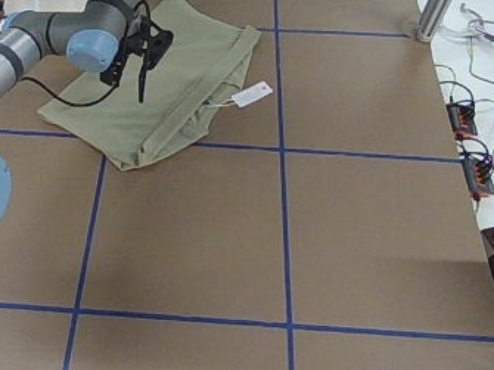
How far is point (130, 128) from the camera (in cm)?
125.7
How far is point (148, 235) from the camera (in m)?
1.111
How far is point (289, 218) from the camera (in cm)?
113.2
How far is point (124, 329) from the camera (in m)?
0.999
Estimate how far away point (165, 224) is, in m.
1.122
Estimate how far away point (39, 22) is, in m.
0.919
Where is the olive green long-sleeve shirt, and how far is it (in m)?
(205, 67), 1.363 m
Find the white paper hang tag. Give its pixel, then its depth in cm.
(252, 93), 132.9 cm
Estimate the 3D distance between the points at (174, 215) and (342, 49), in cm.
66.0
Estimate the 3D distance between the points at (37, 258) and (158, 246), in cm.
24.1
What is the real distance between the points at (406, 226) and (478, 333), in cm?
23.5
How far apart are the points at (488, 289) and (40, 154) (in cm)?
96.0
